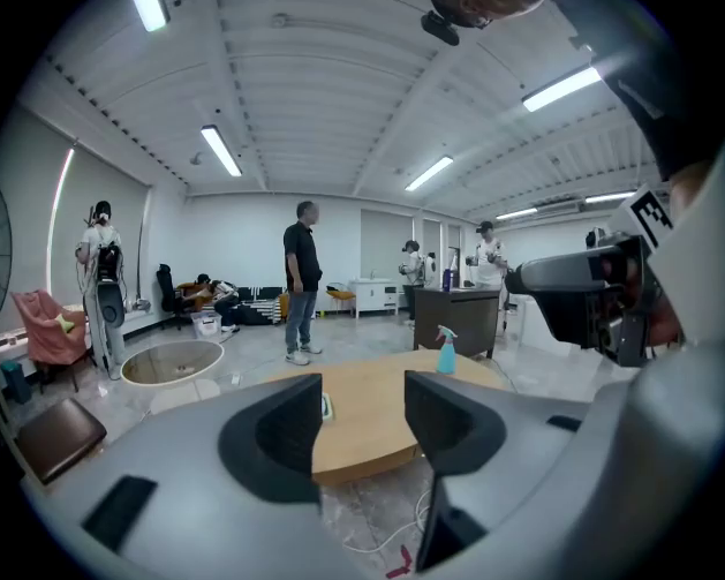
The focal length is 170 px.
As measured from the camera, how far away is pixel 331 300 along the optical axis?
144.64 inches

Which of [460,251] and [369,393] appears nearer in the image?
[369,393]

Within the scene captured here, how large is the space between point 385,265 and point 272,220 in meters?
2.708

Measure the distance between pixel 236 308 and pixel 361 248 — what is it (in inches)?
109.60

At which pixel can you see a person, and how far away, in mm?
[300,280], 1430 mm

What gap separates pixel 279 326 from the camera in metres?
2.669

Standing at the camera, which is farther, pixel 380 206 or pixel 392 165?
pixel 380 206

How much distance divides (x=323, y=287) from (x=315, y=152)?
2.496 m

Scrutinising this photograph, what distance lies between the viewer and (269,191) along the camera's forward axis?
2.999m

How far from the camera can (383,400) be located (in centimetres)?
50.5

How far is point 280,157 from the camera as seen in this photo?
2.275 m

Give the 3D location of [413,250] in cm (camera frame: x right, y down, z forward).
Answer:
(87.3, -67.8, 289.9)

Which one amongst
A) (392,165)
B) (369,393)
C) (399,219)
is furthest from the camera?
(399,219)

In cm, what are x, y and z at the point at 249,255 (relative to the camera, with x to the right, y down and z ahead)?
(-226.8, -70.5, 311.0)

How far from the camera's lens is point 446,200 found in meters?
3.882

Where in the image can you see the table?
(371, 417)

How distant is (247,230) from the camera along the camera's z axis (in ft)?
10.013

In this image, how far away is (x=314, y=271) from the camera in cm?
162.0

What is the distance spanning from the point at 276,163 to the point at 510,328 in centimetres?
506.8
